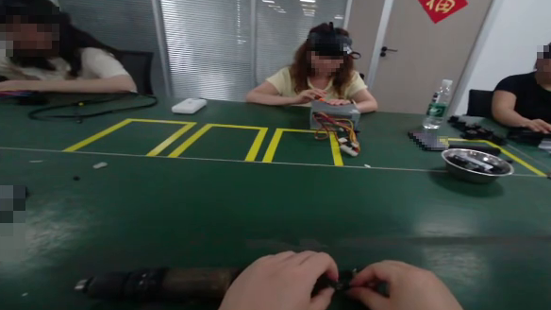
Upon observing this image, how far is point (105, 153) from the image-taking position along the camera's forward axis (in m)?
0.742

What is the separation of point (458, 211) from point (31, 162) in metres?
0.866

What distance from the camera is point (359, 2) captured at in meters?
2.311

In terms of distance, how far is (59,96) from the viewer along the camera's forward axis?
1133mm

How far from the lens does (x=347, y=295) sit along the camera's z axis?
337 millimetres

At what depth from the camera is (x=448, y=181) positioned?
2.015 ft

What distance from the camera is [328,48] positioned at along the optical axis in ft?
3.450

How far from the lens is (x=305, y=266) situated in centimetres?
31.2

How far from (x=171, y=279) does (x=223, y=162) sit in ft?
1.288

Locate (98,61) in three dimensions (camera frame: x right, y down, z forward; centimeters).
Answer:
(-69.8, -50.7, 129.8)

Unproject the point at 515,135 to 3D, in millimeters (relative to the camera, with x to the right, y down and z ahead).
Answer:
(856, -90, 902)

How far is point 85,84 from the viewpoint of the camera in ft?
4.085

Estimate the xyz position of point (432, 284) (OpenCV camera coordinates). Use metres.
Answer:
(0.157, 0.171, 0.280)

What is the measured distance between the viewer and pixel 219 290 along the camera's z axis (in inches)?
13.15
